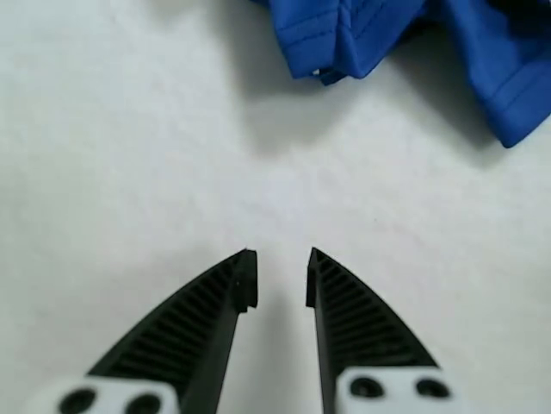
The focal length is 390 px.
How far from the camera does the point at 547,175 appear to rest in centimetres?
16.1

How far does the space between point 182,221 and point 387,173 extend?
0.09m

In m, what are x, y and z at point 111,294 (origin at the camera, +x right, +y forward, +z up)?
(-0.064, 0.163, -0.038)

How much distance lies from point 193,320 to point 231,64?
11.5cm

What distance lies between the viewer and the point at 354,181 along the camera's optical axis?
6.54 inches

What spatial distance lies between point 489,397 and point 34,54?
0.782 ft

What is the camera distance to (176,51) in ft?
0.56

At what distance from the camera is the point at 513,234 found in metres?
0.16

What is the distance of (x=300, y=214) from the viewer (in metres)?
0.17

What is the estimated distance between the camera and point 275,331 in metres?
0.16

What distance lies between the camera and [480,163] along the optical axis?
0.17m

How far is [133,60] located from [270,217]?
0.09m

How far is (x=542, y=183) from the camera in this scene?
0.16m

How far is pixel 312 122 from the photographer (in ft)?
0.55

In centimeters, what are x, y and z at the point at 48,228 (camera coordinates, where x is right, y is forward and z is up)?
(-9.2, 16.6, -1.1)

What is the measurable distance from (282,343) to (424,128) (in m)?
0.11

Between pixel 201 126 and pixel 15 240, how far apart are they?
0.301 ft

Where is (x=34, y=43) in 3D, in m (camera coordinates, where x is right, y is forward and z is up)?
(-0.102, 0.172, 0.069)
